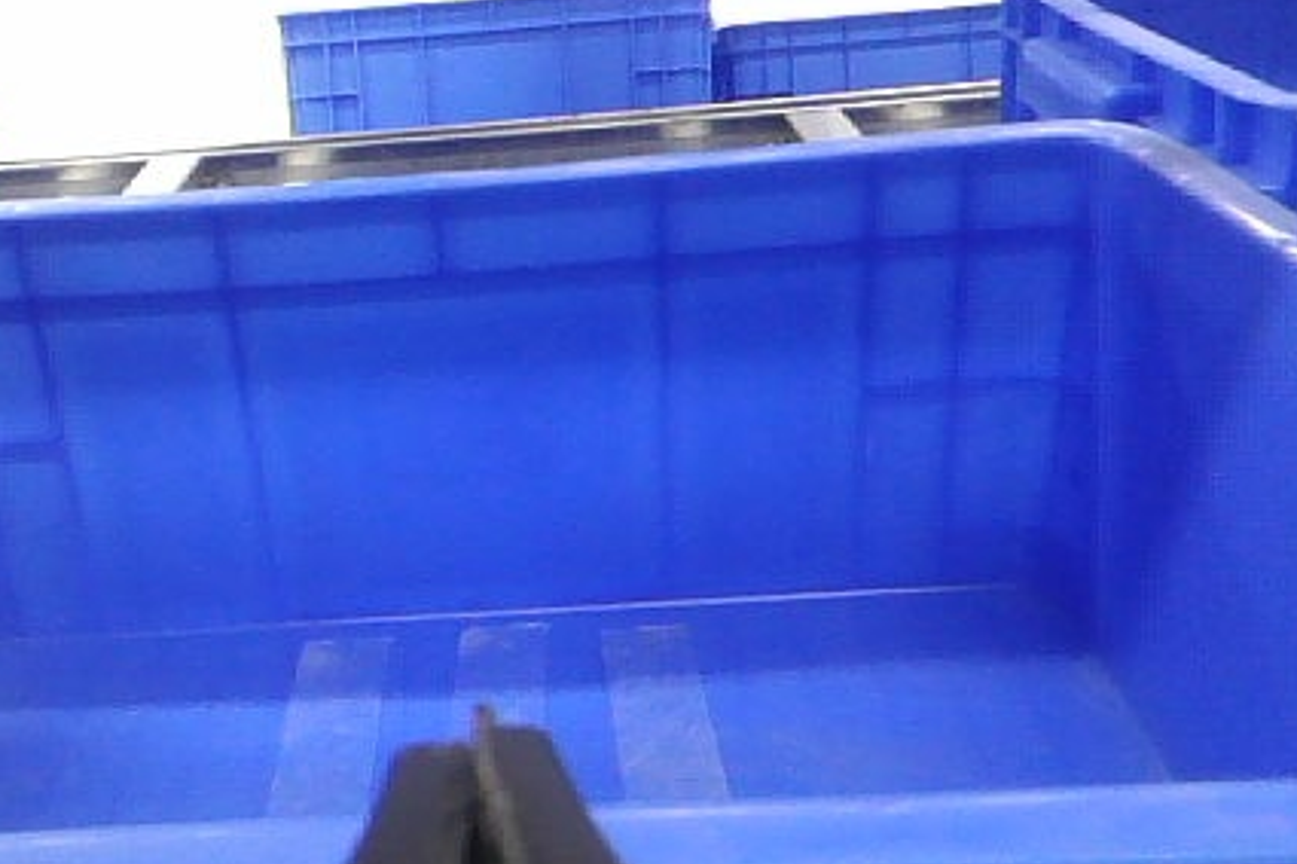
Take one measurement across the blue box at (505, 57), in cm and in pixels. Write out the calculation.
True size ≈ 41.6 cm
Edge pixels: (288, 76), (708, 41)
Size in pixels = sqrt((708 - 288)^2 + (76 - 41)^2) = 421 px
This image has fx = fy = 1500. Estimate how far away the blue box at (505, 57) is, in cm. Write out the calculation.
Depth = focal length * true size / size in pixels = 1500 * 41.6 / 421 = 148.2 cm
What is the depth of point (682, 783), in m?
0.444
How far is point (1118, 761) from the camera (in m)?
0.434
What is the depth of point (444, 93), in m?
1.499
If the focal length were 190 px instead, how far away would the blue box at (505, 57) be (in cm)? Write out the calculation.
Depth = focal length * true size / size in pixels = 190 * 41.6 / 421 = 18.8 cm
